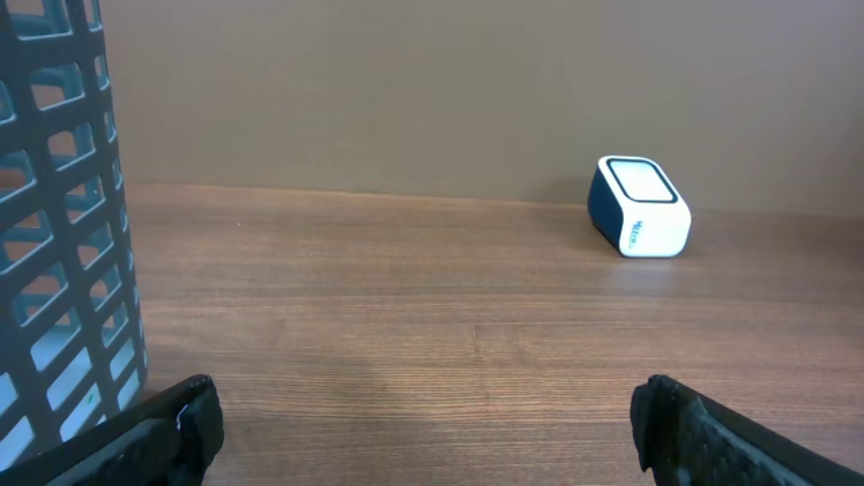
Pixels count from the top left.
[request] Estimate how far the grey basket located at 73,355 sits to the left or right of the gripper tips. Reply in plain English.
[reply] Laterally, the grey basket located at 73,355 lies away from the gripper tips by 148mm to the left.
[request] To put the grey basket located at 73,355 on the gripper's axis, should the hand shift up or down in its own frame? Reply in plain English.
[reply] For pointing at the grey basket located at 73,355, the required vertical shift in the gripper's own frame is down.
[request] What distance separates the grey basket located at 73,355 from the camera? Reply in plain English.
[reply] The grey basket located at 73,355 is at a depth of 179mm.
